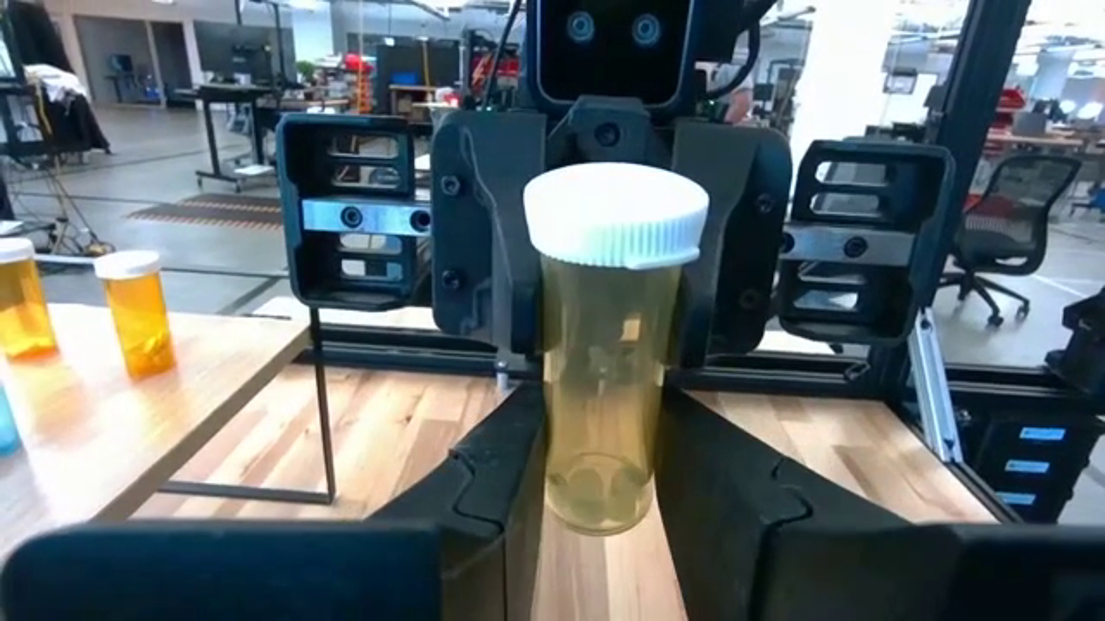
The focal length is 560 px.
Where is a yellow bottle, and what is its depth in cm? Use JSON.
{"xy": [28, 342], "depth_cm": 30.0}
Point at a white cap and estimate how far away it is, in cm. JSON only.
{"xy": [615, 214], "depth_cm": 7.9}
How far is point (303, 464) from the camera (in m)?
0.46
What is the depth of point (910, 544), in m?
0.04
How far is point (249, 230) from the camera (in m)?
3.79
